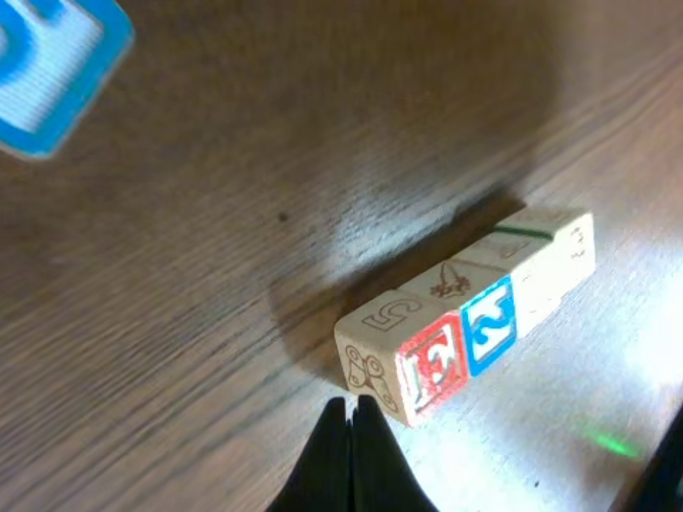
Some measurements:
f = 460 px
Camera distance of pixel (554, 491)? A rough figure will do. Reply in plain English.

From where the picture was taken, pixel (554, 491) is about 28 centimeters away.

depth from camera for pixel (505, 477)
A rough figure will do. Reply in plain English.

From the lens, pixel (505, 477) is about 24 centimeters away.

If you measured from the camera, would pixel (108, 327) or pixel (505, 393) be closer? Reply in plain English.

In this photo, of pixel (108, 327) and pixel (505, 393), the one closer to the camera is pixel (108, 327).

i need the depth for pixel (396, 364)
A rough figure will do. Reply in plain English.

Along the camera's viewing axis, pixel (396, 364) is 14 centimeters out.

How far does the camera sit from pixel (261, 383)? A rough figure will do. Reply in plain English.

Judging by eye, pixel (261, 383) is 14 centimeters from the camera.

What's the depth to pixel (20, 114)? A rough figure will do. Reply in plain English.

Along the camera's viewing axis, pixel (20, 114) is 7 centimeters out.

